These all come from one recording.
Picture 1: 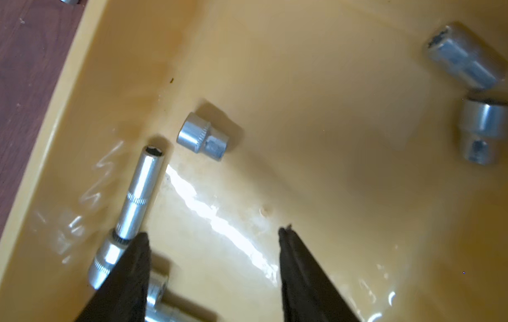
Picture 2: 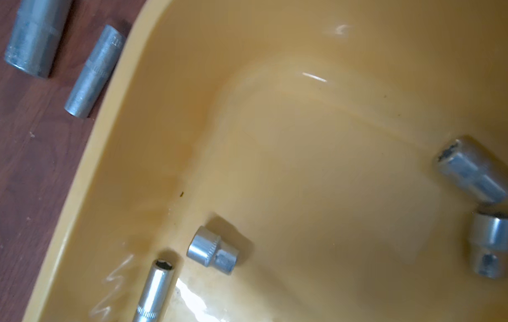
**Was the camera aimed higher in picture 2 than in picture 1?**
yes

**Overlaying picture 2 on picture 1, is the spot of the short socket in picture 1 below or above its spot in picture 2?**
above

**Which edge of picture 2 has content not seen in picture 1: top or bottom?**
top

